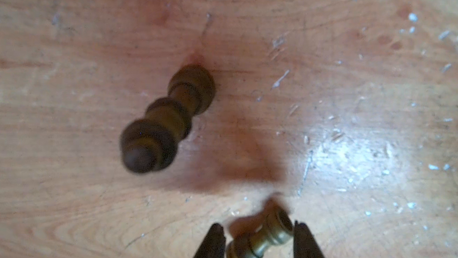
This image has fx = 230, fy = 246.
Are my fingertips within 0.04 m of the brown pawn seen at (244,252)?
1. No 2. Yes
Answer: 2
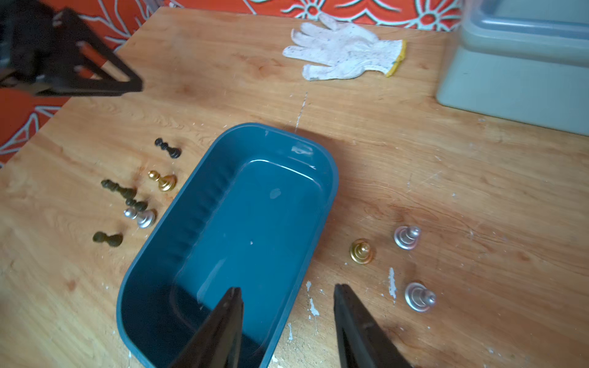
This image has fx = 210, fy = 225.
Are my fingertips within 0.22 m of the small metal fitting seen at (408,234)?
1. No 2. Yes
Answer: 2
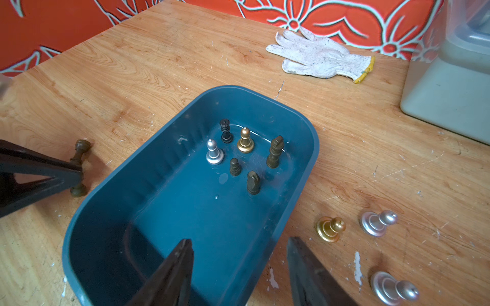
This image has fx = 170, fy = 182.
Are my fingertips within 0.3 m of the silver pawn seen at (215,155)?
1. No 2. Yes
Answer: 2
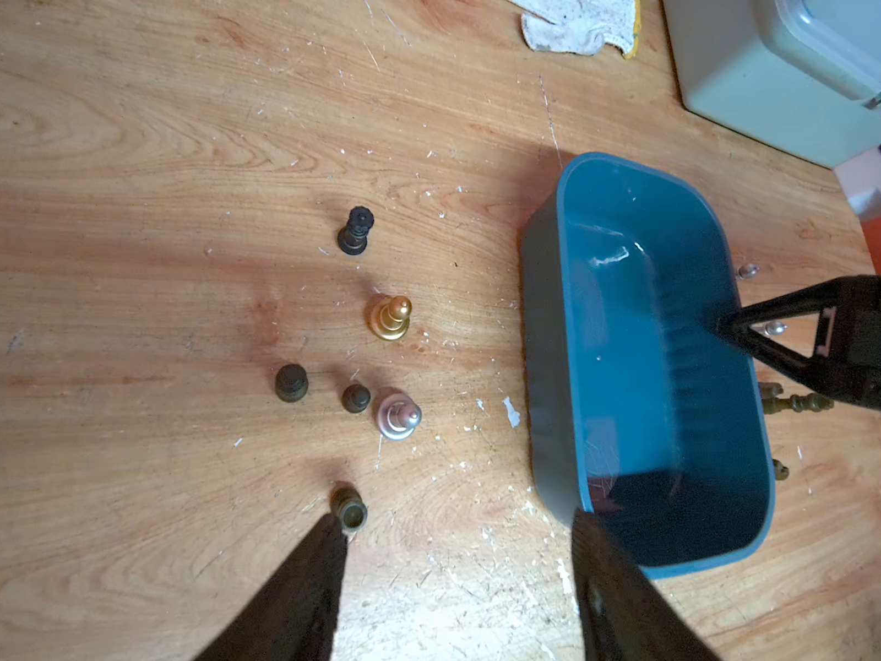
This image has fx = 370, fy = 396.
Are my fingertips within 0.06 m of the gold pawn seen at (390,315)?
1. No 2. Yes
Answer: 1
